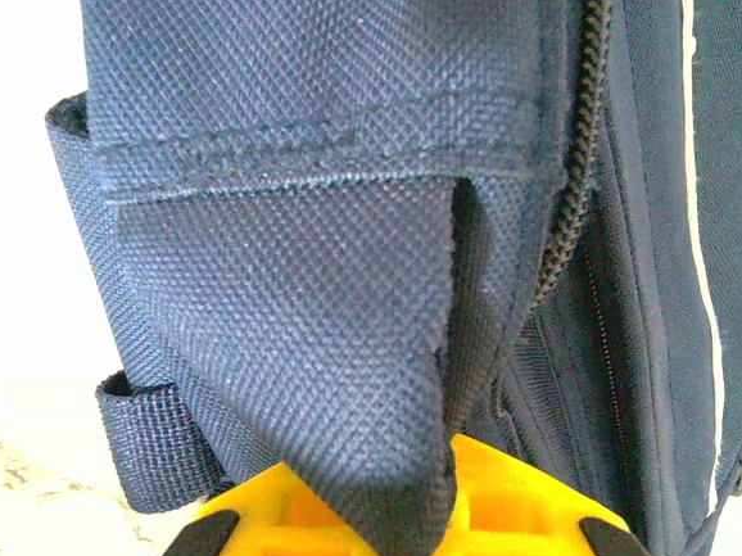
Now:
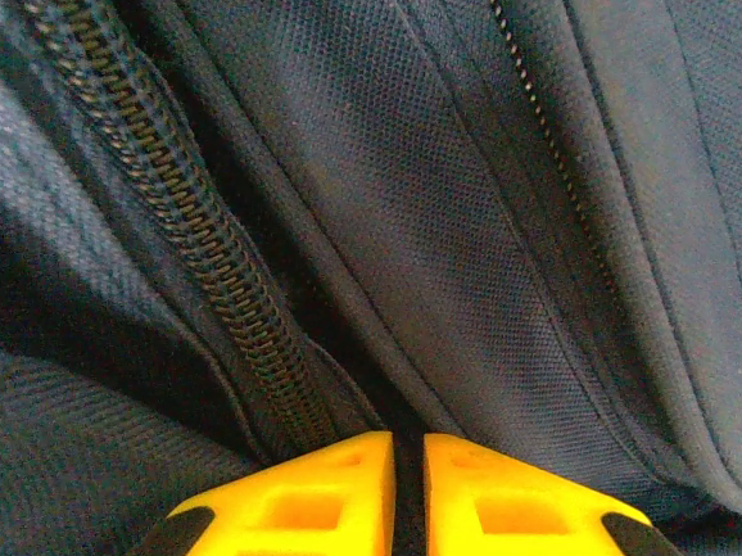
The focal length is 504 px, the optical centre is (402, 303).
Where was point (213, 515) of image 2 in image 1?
on the gripper
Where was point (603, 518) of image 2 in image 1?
on the gripper
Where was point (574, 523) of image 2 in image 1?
on the gripper
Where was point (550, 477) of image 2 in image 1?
on the gripper
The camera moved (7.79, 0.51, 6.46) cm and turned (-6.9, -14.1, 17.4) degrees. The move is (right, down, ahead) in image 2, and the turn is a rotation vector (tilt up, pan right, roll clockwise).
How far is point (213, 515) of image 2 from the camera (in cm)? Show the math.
Same point in image 1: it moves with the camera, so can't triangulate
Estimated depth ≈ 6.3 cm
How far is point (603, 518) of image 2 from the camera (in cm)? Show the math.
Same point in image 1: it moves with the camera, so can't triangulate
Estimated depth ≈ 6.2 cm
